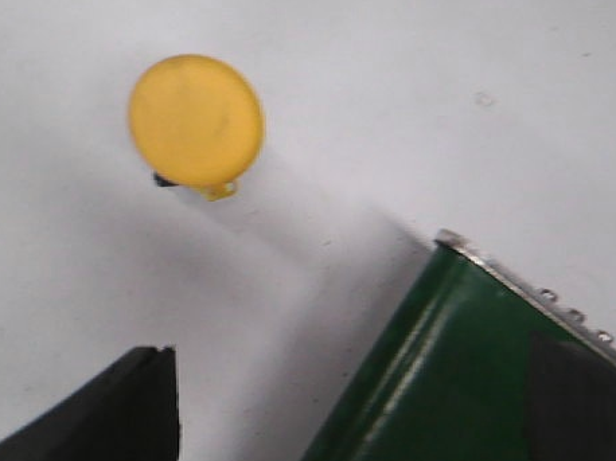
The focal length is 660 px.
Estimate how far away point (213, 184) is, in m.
0.20
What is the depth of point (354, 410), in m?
0.22
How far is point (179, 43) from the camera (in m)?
0.26
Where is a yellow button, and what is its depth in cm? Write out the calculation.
Location: (197, 118)
Endpoints: (132, 95), (259, 148)
Size in pixels = √((259 − 132)² + (148 − 95)²) = 138 px
True size ≈ 3.8 cm
Distance from the camera = focal length × true size / size in pixels = 660 × 3.8 / 138 = 18.2 cm
